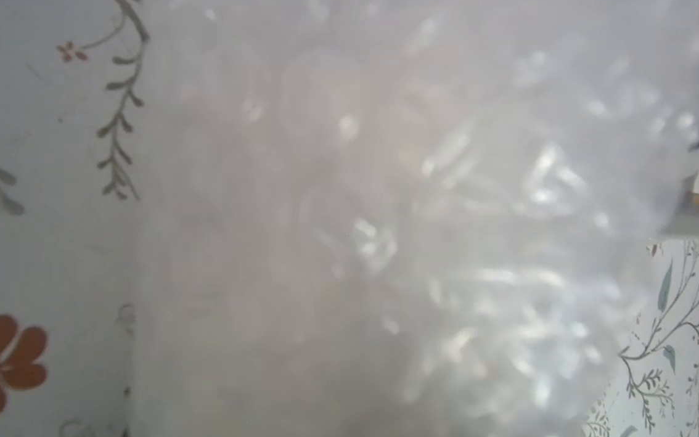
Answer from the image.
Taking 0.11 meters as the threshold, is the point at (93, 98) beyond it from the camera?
no
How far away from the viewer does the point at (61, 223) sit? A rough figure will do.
0.08 meters
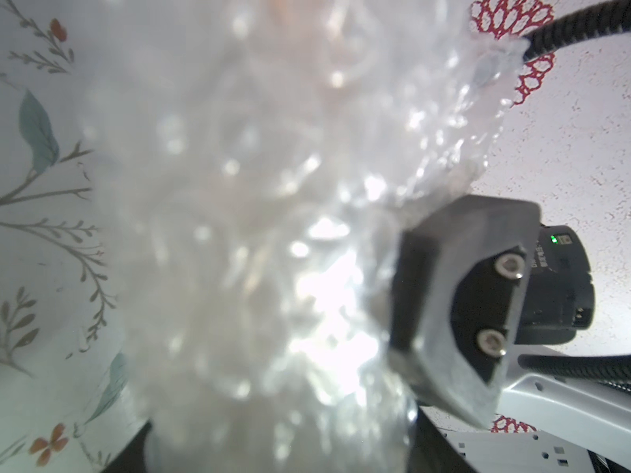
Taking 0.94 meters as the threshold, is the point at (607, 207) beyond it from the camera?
no
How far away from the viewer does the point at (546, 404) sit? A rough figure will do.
0.22 meters
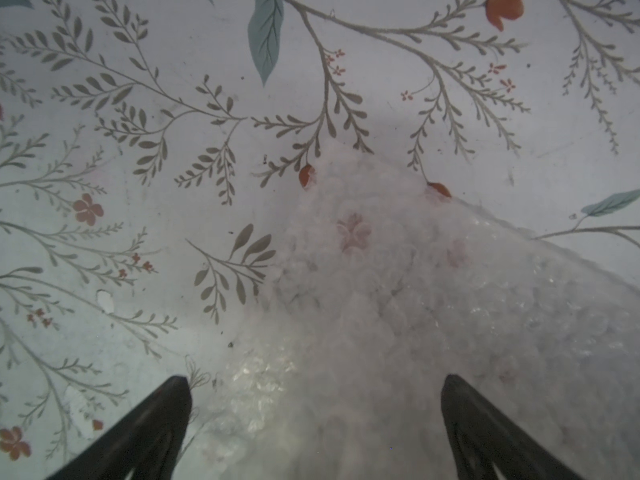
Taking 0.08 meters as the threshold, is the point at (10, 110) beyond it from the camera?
yes
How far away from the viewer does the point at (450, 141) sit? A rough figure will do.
0.11 meters
